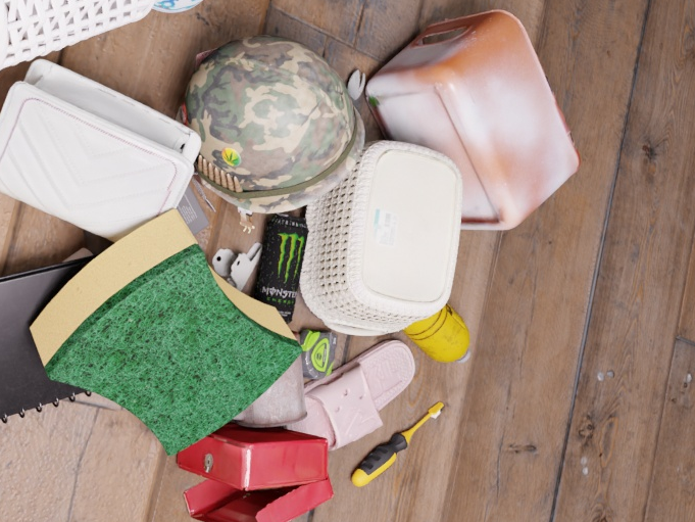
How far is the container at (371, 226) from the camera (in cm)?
117.3
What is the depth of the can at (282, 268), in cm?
116.5
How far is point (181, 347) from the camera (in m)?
0.959
